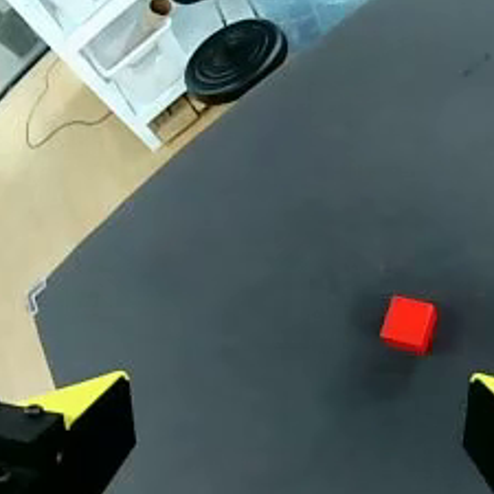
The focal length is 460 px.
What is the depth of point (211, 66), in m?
1.26
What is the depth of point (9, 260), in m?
1.80
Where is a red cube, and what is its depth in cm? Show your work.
Location: (407, 326)
Edges: (402, 351), (415, 300)
Size in the image = sqrt((415 - 402)^2 + (351 - 300)^2) = 53 px
Physical size: about 3.6 cm
Distance from the camera = focal length * physical size / size in the image = 460 * 3.6 / 53 = 31.2 cm
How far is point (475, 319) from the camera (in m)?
0.31
